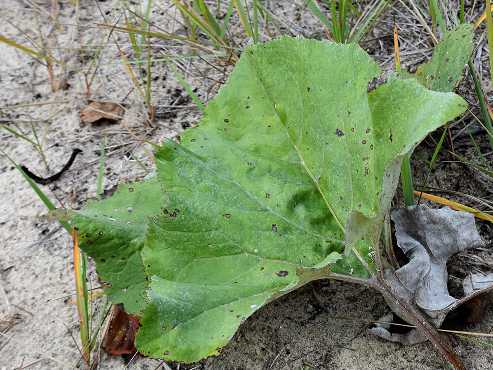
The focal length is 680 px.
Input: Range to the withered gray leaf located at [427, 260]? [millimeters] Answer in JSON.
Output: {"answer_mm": 350}
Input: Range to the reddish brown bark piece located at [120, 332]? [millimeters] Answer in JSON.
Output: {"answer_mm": 372}
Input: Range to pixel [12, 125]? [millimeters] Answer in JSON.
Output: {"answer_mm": 494}
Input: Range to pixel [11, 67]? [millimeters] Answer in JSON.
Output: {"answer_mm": 531}
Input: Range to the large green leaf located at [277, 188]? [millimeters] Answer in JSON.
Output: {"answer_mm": 353}
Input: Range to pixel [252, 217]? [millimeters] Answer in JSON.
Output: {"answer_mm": 344}
